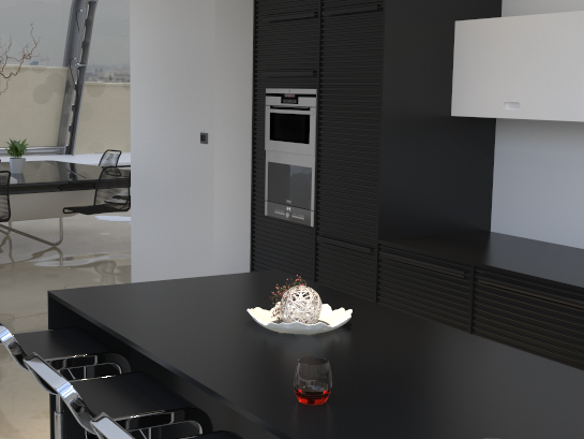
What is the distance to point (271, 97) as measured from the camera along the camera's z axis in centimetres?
599

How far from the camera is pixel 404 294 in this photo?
16.2 feet

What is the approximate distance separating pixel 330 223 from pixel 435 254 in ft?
3.13

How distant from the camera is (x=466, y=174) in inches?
212

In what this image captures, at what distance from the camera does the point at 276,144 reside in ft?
19.6

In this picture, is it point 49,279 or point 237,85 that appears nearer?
point 237,85

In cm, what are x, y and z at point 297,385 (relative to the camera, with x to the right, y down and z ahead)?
(1, 41, 235)

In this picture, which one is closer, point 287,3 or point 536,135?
point 536,135

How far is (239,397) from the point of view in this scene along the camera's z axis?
240 centimetres

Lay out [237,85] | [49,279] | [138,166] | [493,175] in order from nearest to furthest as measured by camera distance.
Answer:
[493,175], [237,85], [138,166], [49,279]

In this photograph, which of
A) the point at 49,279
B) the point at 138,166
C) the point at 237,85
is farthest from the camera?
the point at 49,279

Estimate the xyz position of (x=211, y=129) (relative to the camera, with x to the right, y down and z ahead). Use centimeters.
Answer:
(-52, -58, 614)

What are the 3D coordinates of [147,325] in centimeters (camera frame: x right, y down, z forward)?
(-47, 35, 312)

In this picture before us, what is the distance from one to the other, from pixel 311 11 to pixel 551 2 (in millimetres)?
1375

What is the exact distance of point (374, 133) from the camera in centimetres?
511

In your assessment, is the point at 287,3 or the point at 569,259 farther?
the point at 287,3

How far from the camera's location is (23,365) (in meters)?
3.07

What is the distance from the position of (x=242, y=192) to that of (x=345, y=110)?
1203 millimetres

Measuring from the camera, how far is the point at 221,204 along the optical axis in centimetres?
619

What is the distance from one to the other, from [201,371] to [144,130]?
4.74 meters

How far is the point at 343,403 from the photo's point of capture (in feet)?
7.77

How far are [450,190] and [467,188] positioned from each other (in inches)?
5.0

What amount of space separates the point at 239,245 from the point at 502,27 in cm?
231
